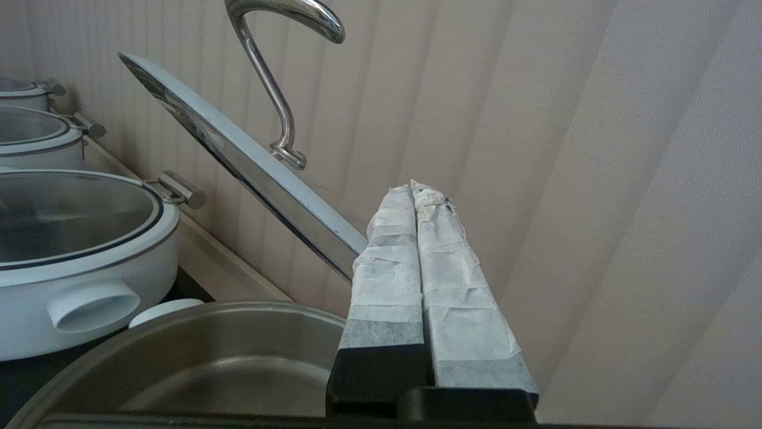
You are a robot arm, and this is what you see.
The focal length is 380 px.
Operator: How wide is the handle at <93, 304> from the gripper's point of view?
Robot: 54 mm
